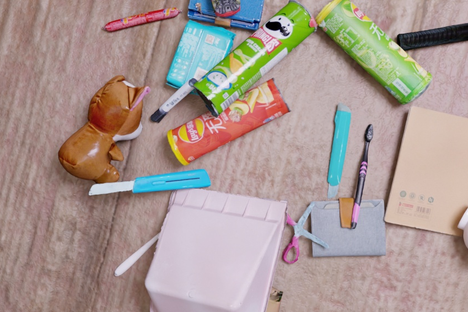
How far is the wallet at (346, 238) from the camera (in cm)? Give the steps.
Edge pixels: (310, 227), (385, 227)
Actual size ≈ 13.3 cm
Size in pixels = 385 - 310 = 75 px
Focal length ≈ 510 px
Depth = focal length · actual size / size in pixels = 510 · 13.3 / 75 = 90.4 cm
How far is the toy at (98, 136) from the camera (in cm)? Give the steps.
Edge pixels: (124, 76), (76, 177)
Actual size ≈ 19.8 cm
Size in pixels = √((124 - 76)² + (177 - 76)²) = 112 px
Depth = focal length · actual size / size in pixels = 510 · 19.8 / 112 = 90.2 cm
